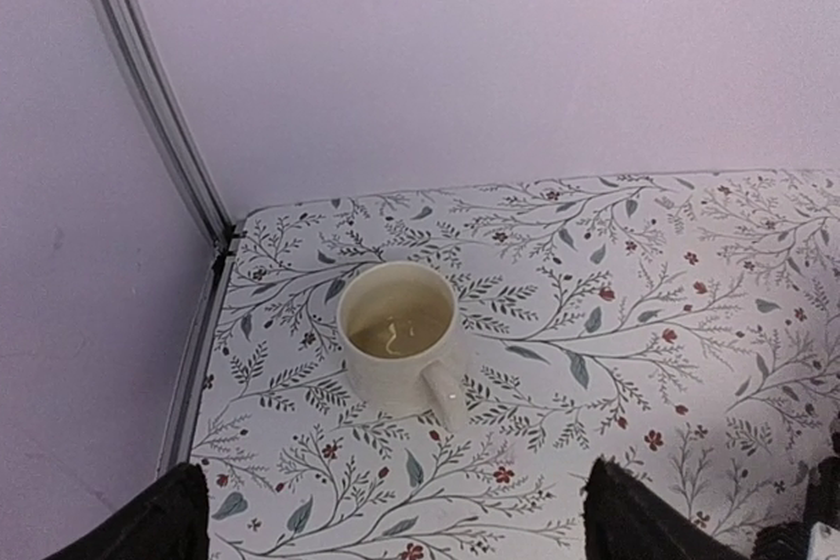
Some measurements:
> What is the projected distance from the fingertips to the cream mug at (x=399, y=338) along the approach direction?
27.3 cm or so.
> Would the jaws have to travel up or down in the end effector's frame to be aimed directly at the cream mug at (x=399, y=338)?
The gripper should go down.
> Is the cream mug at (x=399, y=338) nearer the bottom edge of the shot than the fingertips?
No.
